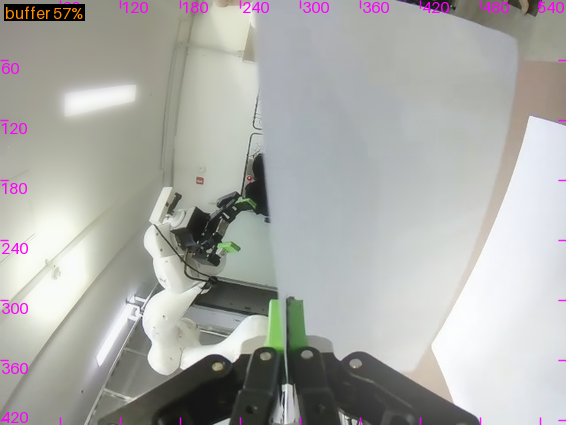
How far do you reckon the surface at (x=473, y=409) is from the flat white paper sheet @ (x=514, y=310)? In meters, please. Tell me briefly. About 0.11 m, straight-line.
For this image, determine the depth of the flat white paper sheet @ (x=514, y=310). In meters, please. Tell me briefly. Maybe 0.24 m.
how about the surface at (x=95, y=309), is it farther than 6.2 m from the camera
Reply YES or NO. NO
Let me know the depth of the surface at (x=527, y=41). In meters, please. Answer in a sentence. Its depth is about 1.07 m.
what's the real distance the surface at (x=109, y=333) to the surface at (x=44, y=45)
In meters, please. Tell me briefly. Straight line: 3.19 m.
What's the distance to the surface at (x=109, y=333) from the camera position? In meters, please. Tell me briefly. Somewhere near 3.33 m.
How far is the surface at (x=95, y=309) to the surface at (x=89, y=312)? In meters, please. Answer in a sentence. I get 0.11 m.
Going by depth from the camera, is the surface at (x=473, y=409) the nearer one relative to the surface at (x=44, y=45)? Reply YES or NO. YES
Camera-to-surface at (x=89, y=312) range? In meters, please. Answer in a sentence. It's roughly 2.84 m from the lens.
